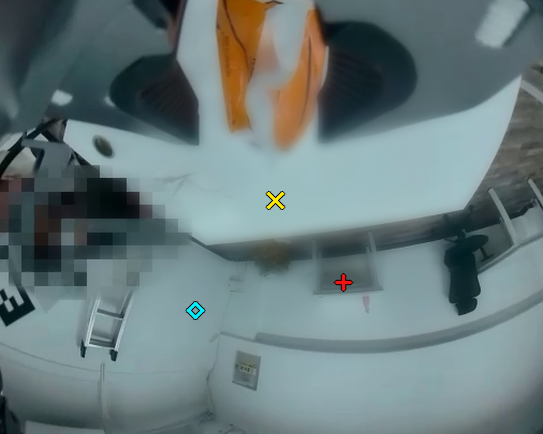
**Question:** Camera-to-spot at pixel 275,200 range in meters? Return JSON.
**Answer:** {"answer_m": 0.34}

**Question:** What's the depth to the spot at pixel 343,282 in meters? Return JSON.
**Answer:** {"answer_m": 1.91}

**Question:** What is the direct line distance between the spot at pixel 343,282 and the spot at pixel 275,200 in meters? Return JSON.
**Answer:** {"answer_m": 2.01}

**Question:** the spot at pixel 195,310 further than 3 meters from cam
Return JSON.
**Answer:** {"answer": false}

